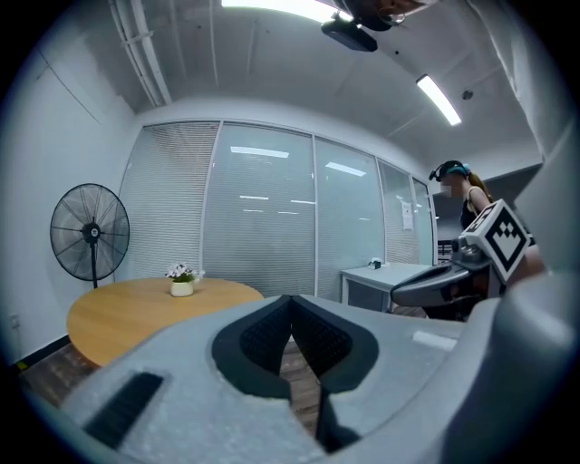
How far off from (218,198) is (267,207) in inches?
18.44

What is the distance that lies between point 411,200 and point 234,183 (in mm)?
3000

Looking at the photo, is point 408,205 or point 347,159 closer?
point 347,159

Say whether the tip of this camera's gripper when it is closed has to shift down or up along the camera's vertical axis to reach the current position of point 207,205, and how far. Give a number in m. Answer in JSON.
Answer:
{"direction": "up", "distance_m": 0.261}

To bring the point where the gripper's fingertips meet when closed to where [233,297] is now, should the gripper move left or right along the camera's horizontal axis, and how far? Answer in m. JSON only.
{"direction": "left", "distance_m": 0.321}

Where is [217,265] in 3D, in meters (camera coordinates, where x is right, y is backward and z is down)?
(-0.645, -1.105, 0.339)

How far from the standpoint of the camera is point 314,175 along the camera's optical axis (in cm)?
148.0

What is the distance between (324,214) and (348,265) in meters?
0.665

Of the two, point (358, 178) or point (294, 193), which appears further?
point (358, 178)

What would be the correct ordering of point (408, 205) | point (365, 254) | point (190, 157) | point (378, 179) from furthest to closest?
point (408, 205) → point (378, 179) → point (365, 254) → point (190, 157)

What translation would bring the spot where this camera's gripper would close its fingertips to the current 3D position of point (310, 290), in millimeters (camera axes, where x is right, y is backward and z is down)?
(205, -1219, 595)

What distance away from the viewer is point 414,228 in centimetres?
201.1

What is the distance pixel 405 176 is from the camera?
2.116m

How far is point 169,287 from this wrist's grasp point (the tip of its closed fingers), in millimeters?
992

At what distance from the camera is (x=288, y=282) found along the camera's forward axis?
1.273 metres

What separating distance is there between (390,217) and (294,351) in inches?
83.90

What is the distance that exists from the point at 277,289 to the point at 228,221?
2.577 feet

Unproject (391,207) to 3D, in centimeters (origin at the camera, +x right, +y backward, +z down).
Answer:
(157.7, -183.0, -32.5)

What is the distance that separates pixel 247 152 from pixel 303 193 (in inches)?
28.72

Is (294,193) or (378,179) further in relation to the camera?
(378,179)

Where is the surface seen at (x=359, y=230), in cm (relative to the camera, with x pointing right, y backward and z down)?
(85.9, -157.8, 3.4)

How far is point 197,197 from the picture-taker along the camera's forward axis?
43.85 inches

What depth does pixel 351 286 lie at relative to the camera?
1444 millimetres

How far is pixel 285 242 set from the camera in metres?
1.305

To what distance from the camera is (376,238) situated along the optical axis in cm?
165.8

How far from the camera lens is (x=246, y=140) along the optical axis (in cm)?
130.6

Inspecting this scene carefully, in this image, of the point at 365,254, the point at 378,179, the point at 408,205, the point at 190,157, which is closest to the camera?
the point at 190,157
